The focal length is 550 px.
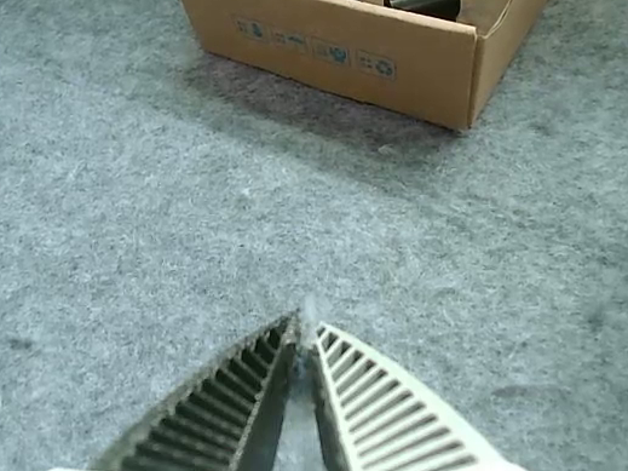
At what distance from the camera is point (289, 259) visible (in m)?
0.217

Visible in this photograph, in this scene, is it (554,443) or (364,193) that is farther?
(364,193)

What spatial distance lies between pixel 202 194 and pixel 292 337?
0.410 ft

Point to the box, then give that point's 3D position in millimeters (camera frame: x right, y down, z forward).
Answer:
[358,35], at (18, -81, 222)

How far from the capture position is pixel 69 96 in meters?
0.292

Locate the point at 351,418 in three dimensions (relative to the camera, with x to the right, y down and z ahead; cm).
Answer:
(0.7, 3.3, 10.0)

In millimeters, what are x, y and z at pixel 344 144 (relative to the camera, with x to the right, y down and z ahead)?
(14, -41, 245)

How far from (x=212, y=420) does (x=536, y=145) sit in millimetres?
186

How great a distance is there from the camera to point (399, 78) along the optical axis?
0.751ft

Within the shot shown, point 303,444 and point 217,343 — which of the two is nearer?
point 303,444

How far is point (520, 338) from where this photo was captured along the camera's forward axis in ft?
0.609

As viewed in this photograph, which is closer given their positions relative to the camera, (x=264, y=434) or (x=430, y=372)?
(x=264, y=434)

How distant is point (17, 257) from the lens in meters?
0.238

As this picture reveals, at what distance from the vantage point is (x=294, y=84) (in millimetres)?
271

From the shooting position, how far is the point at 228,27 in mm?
266

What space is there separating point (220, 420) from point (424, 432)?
36 millimetres

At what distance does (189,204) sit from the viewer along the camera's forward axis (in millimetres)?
240

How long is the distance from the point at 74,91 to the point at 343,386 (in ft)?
0.823
